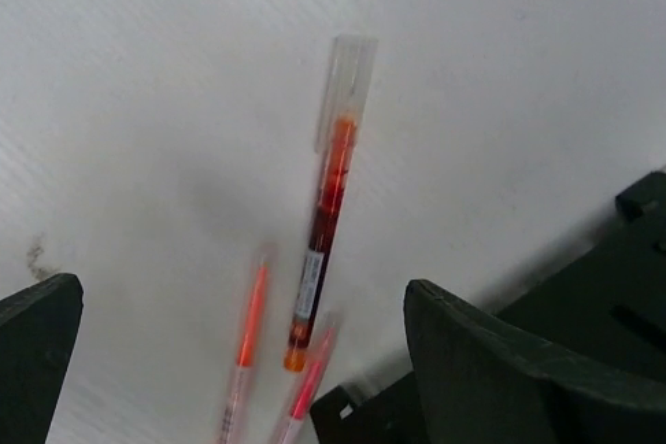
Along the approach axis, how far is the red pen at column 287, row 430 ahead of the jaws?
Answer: 0.2 inches
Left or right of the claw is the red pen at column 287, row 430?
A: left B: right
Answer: B
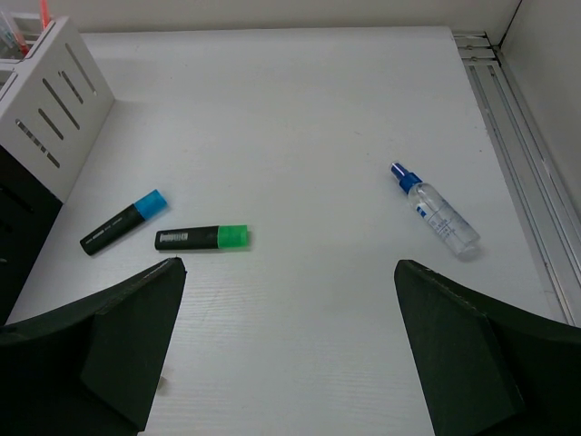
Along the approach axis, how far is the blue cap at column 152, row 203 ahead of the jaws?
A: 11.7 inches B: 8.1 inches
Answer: B
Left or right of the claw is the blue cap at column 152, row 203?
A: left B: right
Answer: A
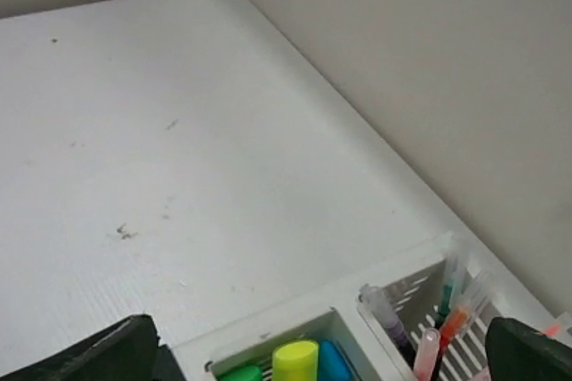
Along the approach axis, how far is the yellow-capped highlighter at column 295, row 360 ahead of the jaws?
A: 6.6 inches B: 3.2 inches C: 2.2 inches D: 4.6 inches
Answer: C
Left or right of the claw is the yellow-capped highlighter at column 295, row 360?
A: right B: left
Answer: B
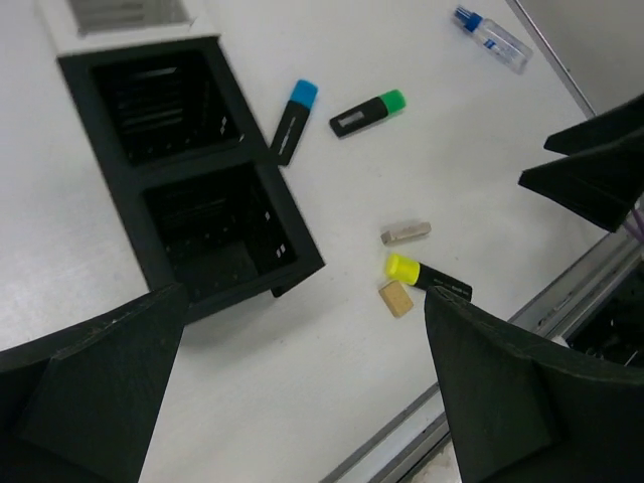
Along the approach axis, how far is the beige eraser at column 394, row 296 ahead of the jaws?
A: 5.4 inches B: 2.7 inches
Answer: A
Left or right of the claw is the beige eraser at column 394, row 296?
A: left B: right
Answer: B
